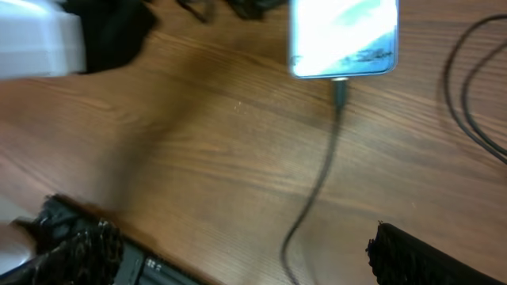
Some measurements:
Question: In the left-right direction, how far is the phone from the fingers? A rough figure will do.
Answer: Right: 3 inches

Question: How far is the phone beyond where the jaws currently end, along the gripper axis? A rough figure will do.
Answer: About 5 inches

